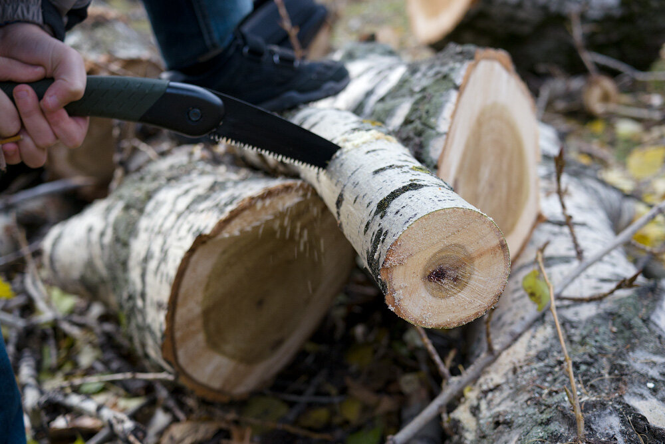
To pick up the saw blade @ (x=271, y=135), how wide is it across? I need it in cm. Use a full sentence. The saw blade @ (x=271, y=135) measures 3.7 cm across.
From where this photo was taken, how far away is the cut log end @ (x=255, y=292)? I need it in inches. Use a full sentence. The cut log end @ (x=255, y=292) appears at a camera distance of 22.7 in.
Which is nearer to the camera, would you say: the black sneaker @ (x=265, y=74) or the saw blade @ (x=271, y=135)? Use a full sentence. Between the saw blade @ (x=271, y=135) and the black sneaker @ (x=265, y=74), the nearer to the camera turns out to be the saw blade.
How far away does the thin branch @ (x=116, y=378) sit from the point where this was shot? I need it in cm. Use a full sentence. From where the picture was taken, the thin branch @ (x=116, y=378) is about 61.4 cm away.
